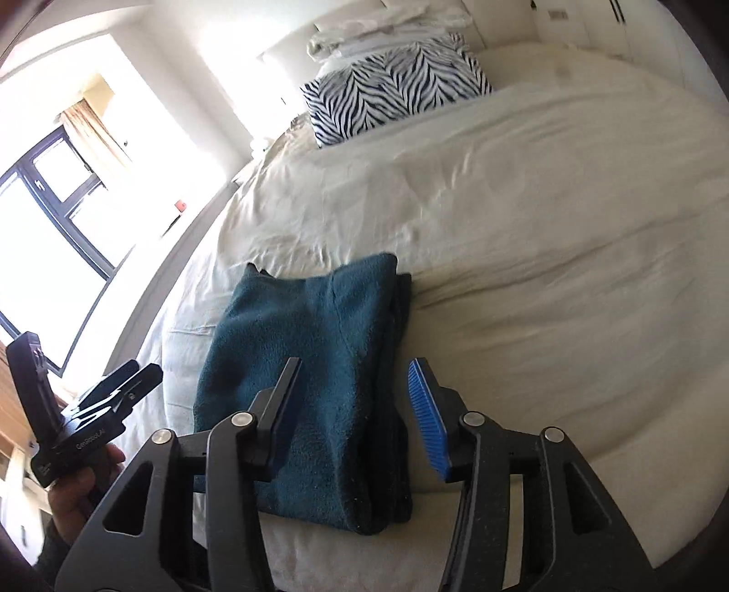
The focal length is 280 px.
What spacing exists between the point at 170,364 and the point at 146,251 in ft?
7.931

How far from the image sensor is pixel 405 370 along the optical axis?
237 millimetres

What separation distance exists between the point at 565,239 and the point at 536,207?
0.064 m

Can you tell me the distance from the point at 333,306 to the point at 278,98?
2.217 metres

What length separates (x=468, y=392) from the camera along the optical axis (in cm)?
19.7

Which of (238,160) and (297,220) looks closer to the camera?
(297,220)

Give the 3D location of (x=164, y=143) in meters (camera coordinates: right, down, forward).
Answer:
(-1.658, -1.321, 1.757)

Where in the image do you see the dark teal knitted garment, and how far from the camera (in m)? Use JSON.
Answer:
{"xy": [319, 378], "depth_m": 0.235}

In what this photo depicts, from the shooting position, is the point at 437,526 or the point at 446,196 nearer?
the point at 437,526

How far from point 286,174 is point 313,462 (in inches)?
32.99

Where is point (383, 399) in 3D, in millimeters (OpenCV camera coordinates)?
(20, 75, 195)

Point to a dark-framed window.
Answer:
[59, 205]

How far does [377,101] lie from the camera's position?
2.351ft

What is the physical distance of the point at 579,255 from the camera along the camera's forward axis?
0.206m

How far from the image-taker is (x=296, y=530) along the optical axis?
0.581 feet

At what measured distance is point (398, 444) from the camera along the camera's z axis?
0.185 m

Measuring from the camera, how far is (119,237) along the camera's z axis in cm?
198.3

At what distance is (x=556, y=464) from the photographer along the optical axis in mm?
51

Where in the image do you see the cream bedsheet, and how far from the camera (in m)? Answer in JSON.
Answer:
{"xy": [546, 227], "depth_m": 0.246}

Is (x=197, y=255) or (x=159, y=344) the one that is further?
(x=197, y=255)
